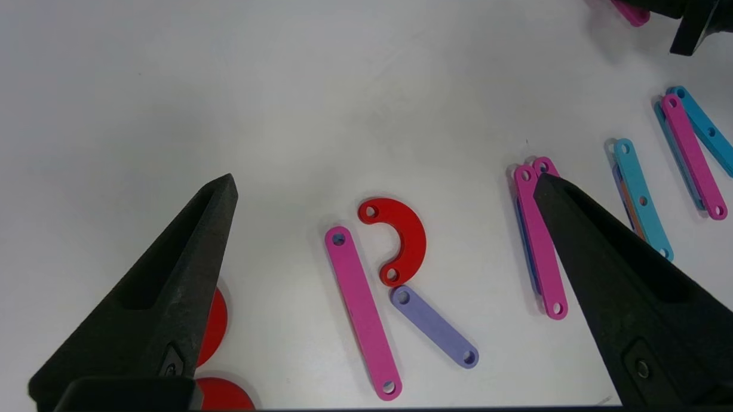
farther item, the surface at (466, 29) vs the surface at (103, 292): The surface at (466, 29)
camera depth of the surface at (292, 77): 30.0cm
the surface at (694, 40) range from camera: 28.7cm
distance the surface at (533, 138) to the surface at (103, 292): 35.7cm
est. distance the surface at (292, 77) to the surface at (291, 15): 5.4cm
